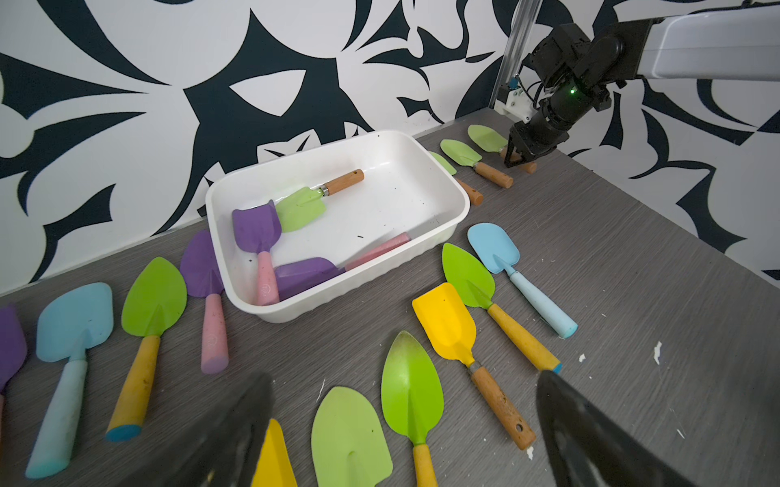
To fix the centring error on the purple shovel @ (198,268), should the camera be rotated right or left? left
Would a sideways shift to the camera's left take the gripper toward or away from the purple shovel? toward
